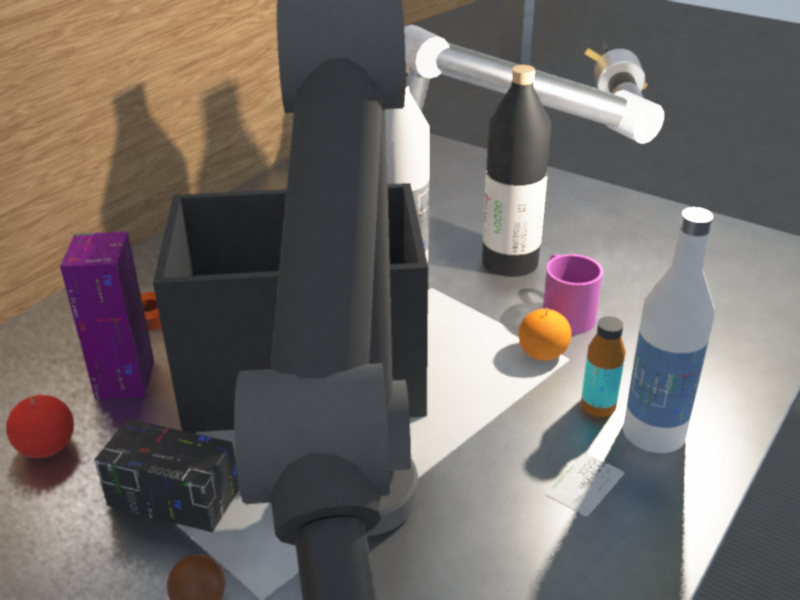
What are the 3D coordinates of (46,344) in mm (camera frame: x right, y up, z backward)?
(-488, -61, -1278)

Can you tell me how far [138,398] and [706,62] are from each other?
3.96 meters

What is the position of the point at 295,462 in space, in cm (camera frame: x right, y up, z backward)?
(-7.0, -10.8, -61.6)

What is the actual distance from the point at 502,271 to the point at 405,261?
0.24 m

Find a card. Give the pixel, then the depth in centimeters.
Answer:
(585, 484), 105.2 centimeters

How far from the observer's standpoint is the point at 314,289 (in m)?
0.67

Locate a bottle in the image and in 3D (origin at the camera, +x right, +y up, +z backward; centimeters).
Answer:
(515, 179), at (16.4, 17.1, -131.0)

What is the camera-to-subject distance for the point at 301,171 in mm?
710

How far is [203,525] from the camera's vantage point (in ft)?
3.26

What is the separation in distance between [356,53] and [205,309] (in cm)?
39.6

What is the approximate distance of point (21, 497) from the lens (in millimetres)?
1046

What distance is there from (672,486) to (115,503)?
62.4cm

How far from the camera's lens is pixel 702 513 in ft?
3.33

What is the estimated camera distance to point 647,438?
108.7 centimetres

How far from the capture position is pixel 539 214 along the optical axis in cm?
136.1

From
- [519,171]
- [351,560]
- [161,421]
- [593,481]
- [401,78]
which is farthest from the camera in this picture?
[519,171]

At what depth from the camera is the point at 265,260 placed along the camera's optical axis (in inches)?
47.97

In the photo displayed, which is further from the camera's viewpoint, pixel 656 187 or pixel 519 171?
pixel 656 187

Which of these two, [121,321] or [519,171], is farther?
[519,171]
